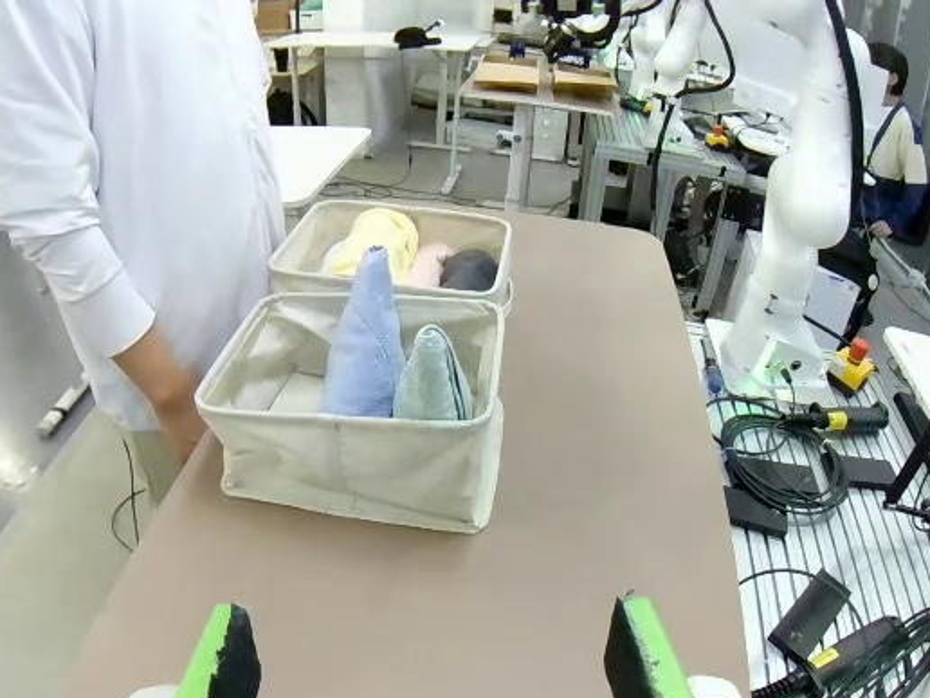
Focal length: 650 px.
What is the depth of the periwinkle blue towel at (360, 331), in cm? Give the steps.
Physical size ≈ 6.4 cm
Edge pixels: (336, 327), (398, 338)
Apparent size = √((398 - 336)² + (338 - 327)²) = 63 px
Distance = focal length × physical size / apparent size = 650 × 6.4 / 63 = 66.0 cm
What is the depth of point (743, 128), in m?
2.20
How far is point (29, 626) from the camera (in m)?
1.47
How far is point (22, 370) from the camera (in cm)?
229.8
